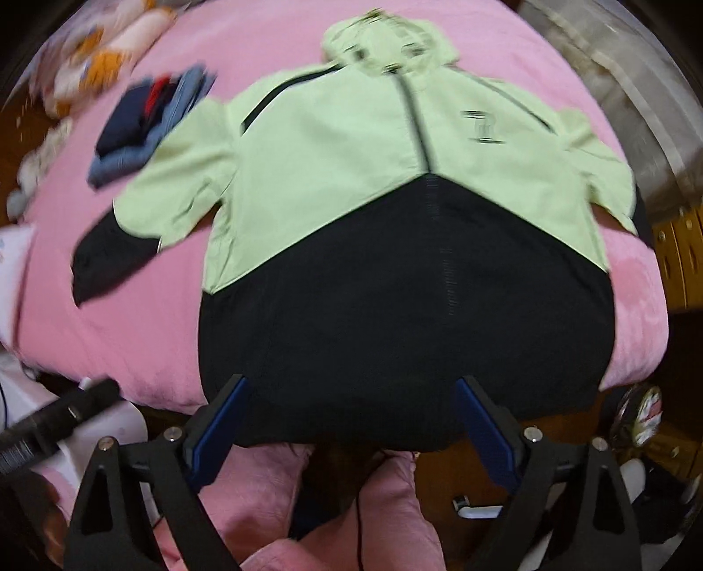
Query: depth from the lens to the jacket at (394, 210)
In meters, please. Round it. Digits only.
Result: 0.29
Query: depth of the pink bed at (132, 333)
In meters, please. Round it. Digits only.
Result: 0.29
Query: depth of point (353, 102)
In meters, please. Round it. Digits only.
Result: 0.32
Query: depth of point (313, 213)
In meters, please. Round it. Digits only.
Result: 0.30
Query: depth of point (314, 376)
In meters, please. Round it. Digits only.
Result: 0.28
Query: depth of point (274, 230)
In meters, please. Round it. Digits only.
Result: 0.30
